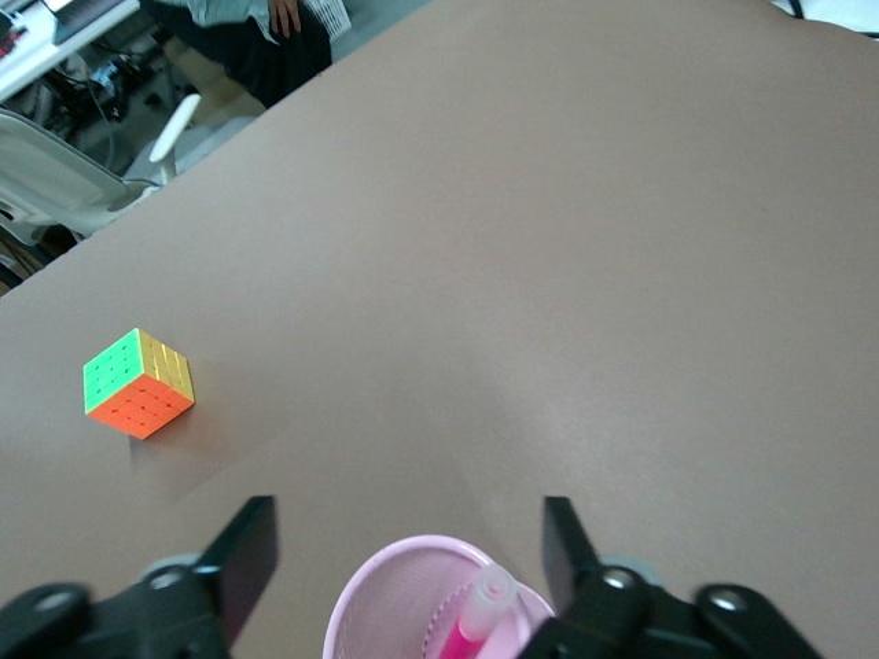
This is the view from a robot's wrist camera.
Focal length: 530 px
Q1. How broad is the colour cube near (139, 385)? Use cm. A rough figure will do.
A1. 9 cm

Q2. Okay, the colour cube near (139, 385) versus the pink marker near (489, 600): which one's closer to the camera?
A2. the pink marker

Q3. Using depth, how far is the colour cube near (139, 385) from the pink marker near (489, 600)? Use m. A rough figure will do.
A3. 0.36 m

